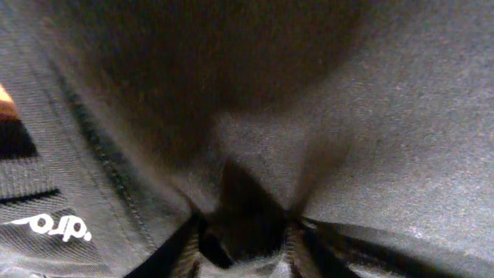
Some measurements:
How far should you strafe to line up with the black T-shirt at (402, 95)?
Right by 0.036 meters.
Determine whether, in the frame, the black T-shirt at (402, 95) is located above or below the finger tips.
Above.
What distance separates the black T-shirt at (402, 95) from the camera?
0.056 meters.
